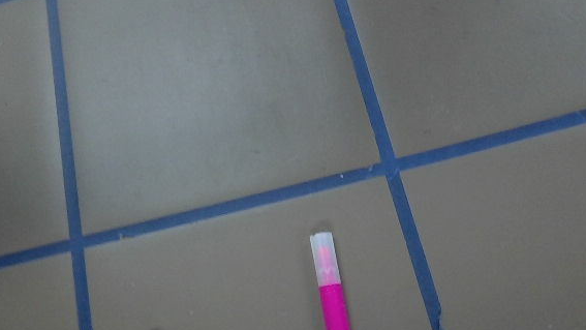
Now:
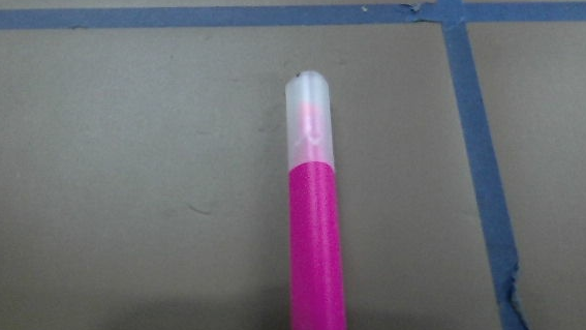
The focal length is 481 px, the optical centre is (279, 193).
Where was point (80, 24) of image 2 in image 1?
[192, 220]
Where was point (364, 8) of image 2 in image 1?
[341, 175]
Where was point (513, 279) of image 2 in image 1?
[438, 319]
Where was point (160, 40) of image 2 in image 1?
[237, 221]
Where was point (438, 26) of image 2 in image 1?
[384, 178]
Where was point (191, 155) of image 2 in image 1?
[271, 285]
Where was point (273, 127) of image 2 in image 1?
[308, 260]
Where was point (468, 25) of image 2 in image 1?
[401, 173]
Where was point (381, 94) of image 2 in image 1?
[359, 228]
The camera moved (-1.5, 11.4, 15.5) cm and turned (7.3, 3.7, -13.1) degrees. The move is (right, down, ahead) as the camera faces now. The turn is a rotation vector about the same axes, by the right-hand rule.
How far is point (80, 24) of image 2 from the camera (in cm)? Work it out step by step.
Match in image 1: (192, 220)
Lens distortion: small
Corrected for the turn = (192, 220) rotated by (-7.3, -3.7, 13.1) degrees = (147, 258)
Disparity in y = 258 - 24 = 234 px
Pixels from centre = 258 - 193 = 65 px
Depth = (focal length * move down - pixels from centre * move ahead) / disparity = (481 * 11.4 - 65 * 15.5) / 234 = (5483.4 - 1007.5) / 234 = 4475.9 / 234 = 19.1 cm
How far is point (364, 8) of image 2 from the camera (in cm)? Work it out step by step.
Match in image 1: (341, 175)
Lens distortion: small
Corrected for the turn = (341, 175) rotated by (-7.3, -3.7, 13.1) degrees = (306, 247)
Disparity in y = 247 - 8 = 239 px
Pixels from centre = 247 - 193 = 54 px
Depth = (focal length * move down - pixels from centre * move ahead) / disparity = (481 * 11.4 - 54 * 15.5) / 239 = (5483.4 - 837) / 239 = 4646.4 / 239 = 19.4 cm
